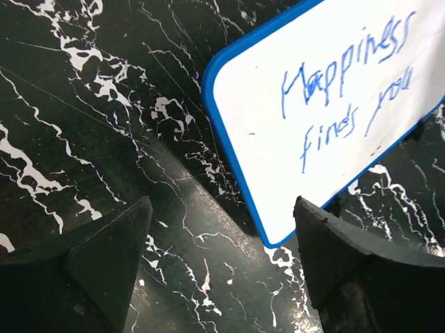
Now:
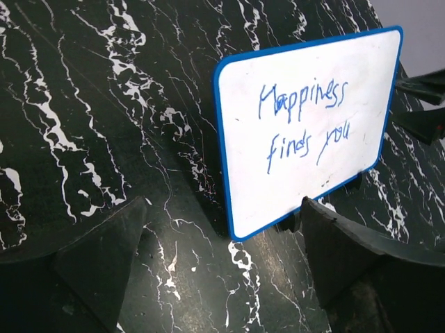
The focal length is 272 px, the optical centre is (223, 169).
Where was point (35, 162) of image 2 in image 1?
[20, 217]
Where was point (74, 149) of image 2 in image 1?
[59, 188]
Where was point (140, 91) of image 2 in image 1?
[117, 85]
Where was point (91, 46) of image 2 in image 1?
[31, 38]
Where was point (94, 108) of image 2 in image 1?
[65, 129]
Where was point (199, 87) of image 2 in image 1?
[193, 55]
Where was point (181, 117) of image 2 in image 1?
[178, 106]
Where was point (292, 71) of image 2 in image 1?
[328, 32]
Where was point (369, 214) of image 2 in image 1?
[429, 163]
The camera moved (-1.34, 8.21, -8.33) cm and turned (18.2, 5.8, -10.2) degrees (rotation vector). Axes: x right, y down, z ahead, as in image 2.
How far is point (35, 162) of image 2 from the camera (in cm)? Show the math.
In image 1: (20, 217)
Lens distortion: small
Without the rotation = (20, 217) rotated by (-18.2, -5.8, 10.2) degrees = (-65, 275)
Parallax in y = 275 - 162 = 113 px
Pixels from centre = 275 - 169 = 106 px
Depth = (focal length * move down - pixels from centre * move ahead) / parallax = (272 * 8.21 - 106 * (-8.33)) / 113 = (2233.12 - (-882.98)) / 113 = 3116.1 / 113 = 27.6 cm
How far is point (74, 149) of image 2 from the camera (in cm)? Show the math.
In image 1: (59, 188)
Lens distortion: small
Without the rotation = (59, 188) rotated by (-18.2, -5.8, 10.2) degrees = (-2, 247)
Parallax in y = 247 - 149 = 98 px
Pixels from centre = 247 - 169 = 78 px
Depth = (focal length * move down - pixels from centre * move ahead) / parallax = (272 * 8.21 - 78 * (-8.33)) / 98 = (2233.12 - (-649.74)) / 98 = 2882.86 / 98 = 29.4 cm
